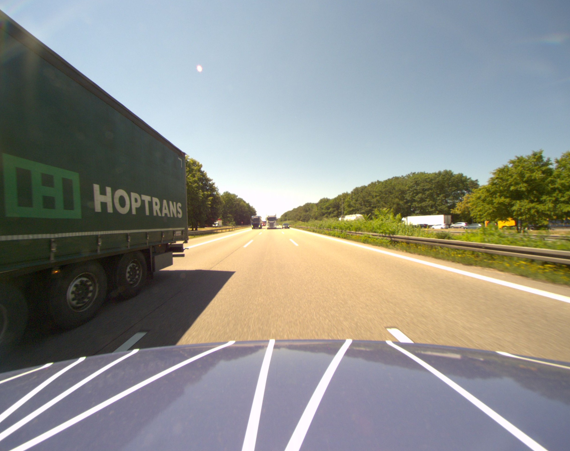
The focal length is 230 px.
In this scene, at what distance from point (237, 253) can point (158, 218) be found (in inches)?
282

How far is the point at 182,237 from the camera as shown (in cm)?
710

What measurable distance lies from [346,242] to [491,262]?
31.9 feet

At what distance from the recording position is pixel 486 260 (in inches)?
315

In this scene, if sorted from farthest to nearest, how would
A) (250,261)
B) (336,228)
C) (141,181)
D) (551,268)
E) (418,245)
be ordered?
(336,228) → (418,245) → (250,261) → (551,268) → (141,181)

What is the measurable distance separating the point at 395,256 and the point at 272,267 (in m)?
5.80

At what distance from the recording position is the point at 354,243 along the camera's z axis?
16142 mm

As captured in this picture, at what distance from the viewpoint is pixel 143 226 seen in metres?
4.99

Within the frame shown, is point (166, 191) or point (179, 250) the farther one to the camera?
point (179, 250)

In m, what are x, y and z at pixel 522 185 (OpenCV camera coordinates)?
(28.58, -4.77, 29.19)

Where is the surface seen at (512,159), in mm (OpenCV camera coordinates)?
(30218, -8833, 32239)

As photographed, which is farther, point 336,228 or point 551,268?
point 336,228

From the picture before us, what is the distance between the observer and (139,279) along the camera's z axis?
4.96 meters

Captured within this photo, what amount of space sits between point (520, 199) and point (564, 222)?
7.36m

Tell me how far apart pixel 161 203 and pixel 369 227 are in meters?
14.7

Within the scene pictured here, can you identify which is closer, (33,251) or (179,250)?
(33,251)

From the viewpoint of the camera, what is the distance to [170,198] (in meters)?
6.36

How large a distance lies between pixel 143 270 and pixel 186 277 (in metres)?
2.08

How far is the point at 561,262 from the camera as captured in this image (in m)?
5.65

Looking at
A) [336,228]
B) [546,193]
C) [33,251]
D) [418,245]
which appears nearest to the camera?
[33,251]

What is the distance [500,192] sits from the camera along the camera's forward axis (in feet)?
102

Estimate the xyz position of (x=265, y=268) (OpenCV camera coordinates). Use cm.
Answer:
(-73, 157, 824)

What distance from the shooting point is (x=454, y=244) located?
341 inches
